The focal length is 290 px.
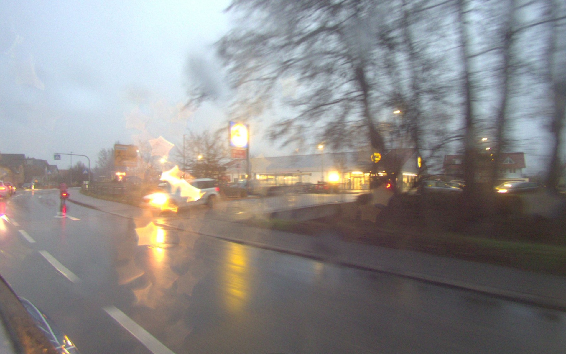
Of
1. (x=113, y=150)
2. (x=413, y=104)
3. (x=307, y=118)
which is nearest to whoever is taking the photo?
(x=413, y=104)

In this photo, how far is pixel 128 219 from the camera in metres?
13.5

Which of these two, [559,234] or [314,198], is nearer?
[559,234]

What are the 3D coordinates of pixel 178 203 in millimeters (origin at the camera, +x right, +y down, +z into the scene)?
(-5057, 1361, 14880)

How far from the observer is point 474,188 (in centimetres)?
786

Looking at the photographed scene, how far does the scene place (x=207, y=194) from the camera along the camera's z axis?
53.3 feet

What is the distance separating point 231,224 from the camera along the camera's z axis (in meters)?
10.8

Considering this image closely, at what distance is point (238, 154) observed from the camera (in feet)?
78.7

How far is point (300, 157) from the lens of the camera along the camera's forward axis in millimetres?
11964

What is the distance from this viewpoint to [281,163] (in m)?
12.4

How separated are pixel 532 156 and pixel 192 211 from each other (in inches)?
551

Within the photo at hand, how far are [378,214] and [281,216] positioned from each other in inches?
164

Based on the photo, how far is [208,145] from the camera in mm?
26084

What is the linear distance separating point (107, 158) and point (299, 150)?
14.9m

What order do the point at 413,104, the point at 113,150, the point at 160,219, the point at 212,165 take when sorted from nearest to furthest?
the point at 413,104
the point at 160,219
the point at 113,150
the point at 212,165

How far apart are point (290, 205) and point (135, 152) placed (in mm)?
14001

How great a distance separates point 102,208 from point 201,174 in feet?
28.2

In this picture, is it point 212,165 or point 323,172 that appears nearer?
point 212,165

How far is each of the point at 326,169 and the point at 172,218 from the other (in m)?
41.6

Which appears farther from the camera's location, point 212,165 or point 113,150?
point 212,165

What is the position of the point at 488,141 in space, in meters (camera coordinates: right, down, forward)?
(5.31, -0.85, 7.43)

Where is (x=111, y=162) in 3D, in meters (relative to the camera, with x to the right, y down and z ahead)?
(-11.47, -0.89, 20.15)

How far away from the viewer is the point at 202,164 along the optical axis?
25228 mm
